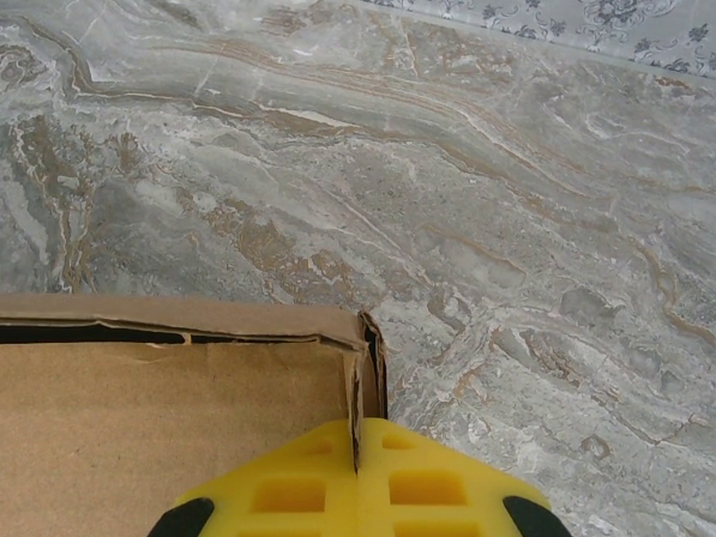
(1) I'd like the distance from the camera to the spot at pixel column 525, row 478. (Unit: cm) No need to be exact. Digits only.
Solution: 24
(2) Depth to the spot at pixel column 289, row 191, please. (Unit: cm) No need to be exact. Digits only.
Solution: 30
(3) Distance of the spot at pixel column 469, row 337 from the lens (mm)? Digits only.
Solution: 268
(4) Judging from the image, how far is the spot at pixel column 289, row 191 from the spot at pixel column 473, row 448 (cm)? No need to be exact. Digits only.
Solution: 19
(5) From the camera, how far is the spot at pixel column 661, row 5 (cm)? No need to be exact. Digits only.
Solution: 32
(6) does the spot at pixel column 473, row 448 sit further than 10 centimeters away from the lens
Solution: yes
